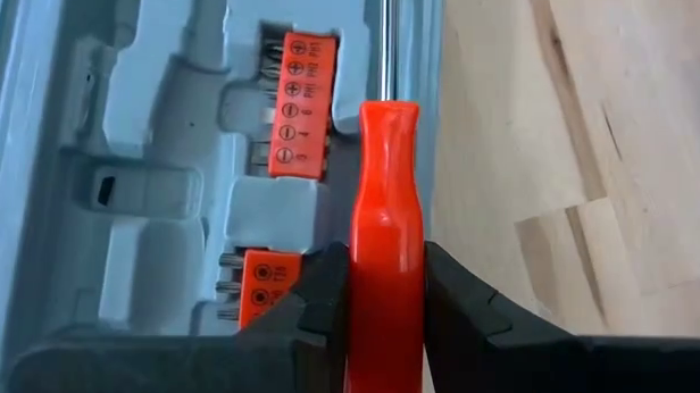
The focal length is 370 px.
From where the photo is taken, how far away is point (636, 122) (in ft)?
0.485

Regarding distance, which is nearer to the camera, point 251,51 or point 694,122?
point 251,51

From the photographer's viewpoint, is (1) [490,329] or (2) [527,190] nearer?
(1) [490,329]

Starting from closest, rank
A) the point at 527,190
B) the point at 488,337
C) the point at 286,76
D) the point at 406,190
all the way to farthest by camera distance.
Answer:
the point at 488,337 → the point at 406,190 → the point at 286,76 → the point at 527,190

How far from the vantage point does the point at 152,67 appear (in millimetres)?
116

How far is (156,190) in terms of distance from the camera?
11.9 centimetres

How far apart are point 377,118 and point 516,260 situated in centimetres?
8.3

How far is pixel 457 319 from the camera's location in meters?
0.074

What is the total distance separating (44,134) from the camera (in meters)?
0.110

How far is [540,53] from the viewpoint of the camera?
14.7 cm

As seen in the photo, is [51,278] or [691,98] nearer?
[51,278]

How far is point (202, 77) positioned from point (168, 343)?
0.106 meters

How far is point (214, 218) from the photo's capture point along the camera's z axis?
119mm

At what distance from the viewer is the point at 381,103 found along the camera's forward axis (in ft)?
0.317

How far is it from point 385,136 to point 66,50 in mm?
104

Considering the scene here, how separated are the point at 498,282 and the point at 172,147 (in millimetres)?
124

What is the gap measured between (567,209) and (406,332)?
95 mm

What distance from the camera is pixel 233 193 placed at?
11.1 cm

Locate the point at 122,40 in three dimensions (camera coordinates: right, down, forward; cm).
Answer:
(-7.7, -5.3, 12.3)

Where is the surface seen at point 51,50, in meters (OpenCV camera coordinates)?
(-0.090, -0.044, 0.111)

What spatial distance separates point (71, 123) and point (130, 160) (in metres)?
0.021

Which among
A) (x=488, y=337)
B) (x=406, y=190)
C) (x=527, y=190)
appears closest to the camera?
(x=488, y=337)

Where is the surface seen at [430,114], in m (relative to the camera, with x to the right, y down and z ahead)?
(0.027, -0.028, 0.124)
